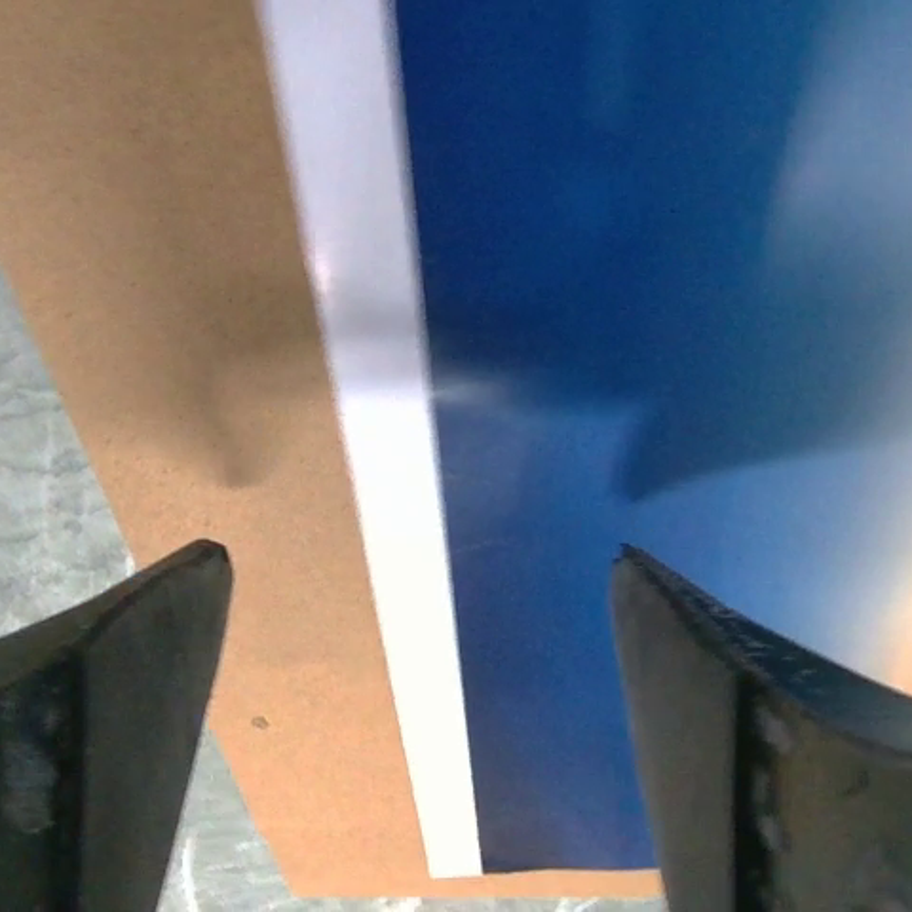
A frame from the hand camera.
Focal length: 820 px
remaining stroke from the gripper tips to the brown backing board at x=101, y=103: 0.034 meters
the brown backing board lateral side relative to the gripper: left
